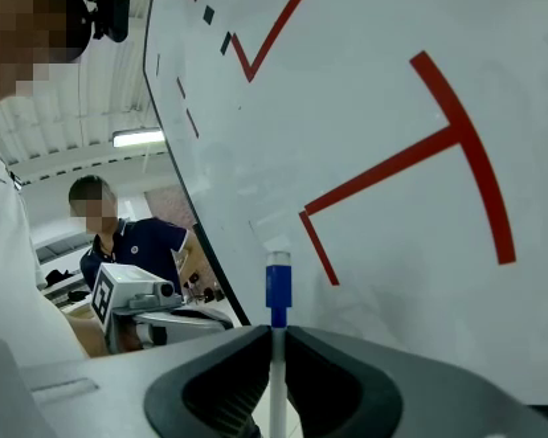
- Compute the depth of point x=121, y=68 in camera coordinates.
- 126.0 centimetres
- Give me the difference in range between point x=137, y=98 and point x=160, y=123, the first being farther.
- 117.1 centimetres
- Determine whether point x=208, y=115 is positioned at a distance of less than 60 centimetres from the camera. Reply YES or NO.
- YES
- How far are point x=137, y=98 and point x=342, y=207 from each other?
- 246.3 centimetres
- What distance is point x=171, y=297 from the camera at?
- 23.2 centimetres
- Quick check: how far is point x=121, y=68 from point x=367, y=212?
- 223.2 centimetres
